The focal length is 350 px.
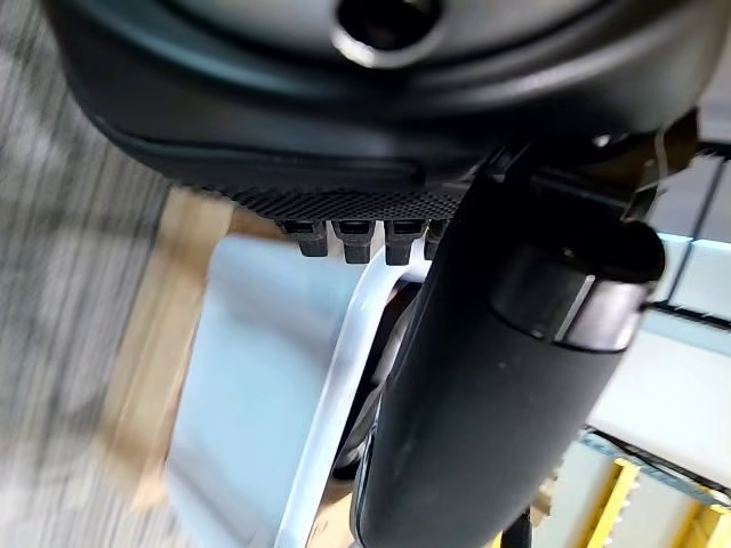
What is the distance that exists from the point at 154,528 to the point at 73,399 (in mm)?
415

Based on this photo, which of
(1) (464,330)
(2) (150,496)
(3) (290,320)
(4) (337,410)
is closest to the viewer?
(1) (464,330)

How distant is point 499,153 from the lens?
0.05 meters

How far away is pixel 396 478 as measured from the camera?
7.3 cm

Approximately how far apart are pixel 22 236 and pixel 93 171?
123 mm

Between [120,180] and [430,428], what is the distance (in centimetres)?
62.9

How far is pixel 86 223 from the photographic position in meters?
0.50

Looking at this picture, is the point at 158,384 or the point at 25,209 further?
the point at 158,384

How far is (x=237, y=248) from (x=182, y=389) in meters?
0.24

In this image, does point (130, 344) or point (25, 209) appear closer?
point (25, 209)

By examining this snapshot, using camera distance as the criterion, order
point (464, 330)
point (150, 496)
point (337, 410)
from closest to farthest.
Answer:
1. point (464, 330)
2. point (337, 410)
3. point (150, 496)

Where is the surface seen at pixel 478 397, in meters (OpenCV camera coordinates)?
(0.017, 0.020, 0.061)

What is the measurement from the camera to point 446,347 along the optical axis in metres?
0.06

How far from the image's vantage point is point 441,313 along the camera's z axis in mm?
62

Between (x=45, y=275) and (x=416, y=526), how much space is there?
2.089ft

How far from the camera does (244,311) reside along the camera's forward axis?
467 millimetres

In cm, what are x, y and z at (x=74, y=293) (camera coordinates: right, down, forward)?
(-46.2, 1.1, 51.8)

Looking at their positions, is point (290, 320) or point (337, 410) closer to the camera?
point (337, 410)

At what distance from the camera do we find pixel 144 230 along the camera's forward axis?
0.56m

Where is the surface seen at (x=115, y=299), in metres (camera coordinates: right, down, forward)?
(-0.434, 0.021, 0.563)

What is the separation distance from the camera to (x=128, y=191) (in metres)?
0.53

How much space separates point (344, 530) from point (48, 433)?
0.51 meters

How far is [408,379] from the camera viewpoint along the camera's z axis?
68mm
